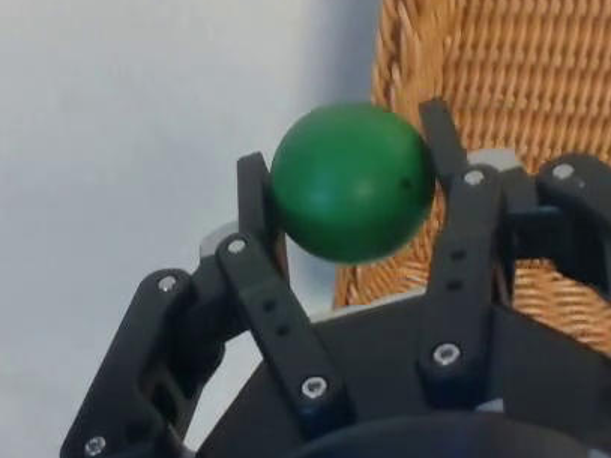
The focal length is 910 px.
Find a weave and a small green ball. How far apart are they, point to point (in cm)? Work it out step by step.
Weave: pixel (553, 54), depth: about 40.3 cm
Small green ball: pixel (350, 180), depth: about 19.4 cm
Difference in the image plane: about 13.9 cm
Depth difference = 40.3 - 19.4 = 20.9 cm
Straight-line distance = sqrt(difference in the image plane^2 + depth difference^2) = sqrt(13.9^2 + 20.9^2) = 25.1 cm
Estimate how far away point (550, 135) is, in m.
0.432
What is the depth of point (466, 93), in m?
0.422
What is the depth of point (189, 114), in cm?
45.8
